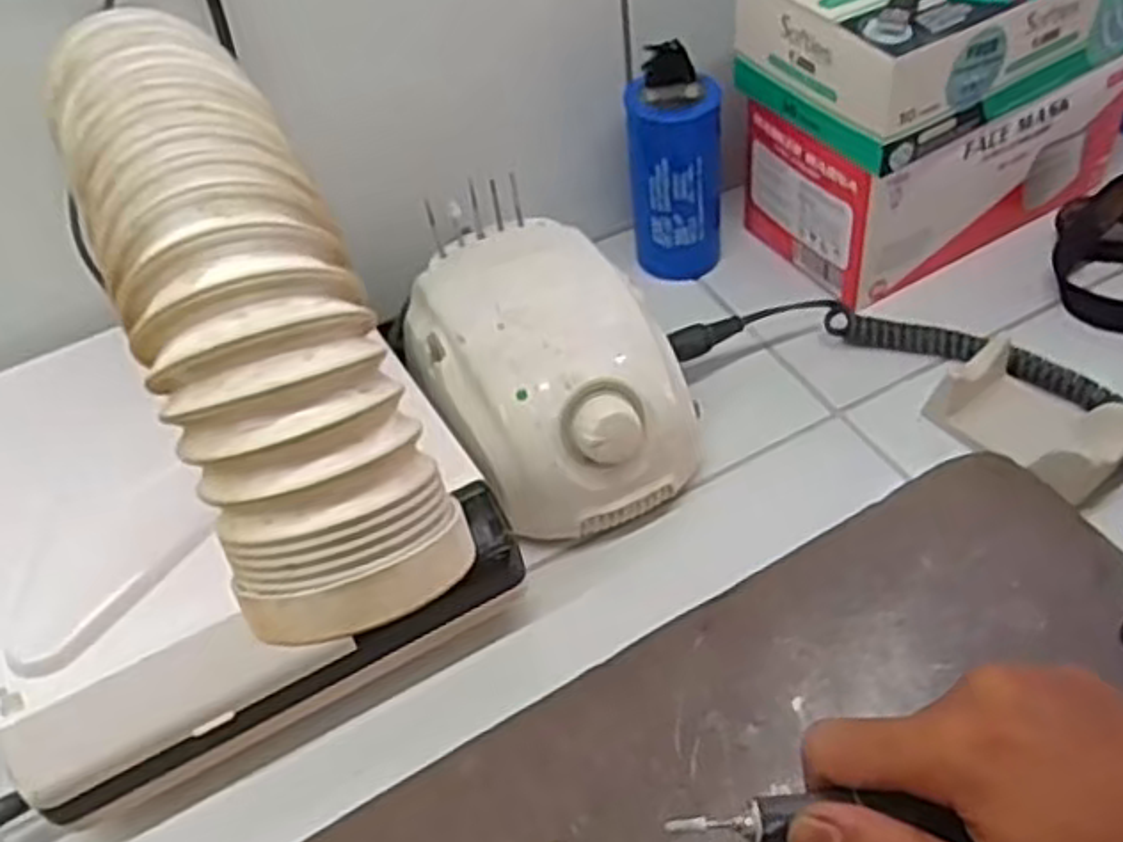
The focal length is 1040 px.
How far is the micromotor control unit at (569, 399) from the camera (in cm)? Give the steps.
Edge pixels: (462, 237), (644, 517)
Real size ≈ 15.5 cm
Apparent size = sqrt((644 - 462)^2 + (517 - 237)^2) = 334 px
Distance = focal length * real size / apparent size = 1040 * 15.5 / 334 = 48.3 cm
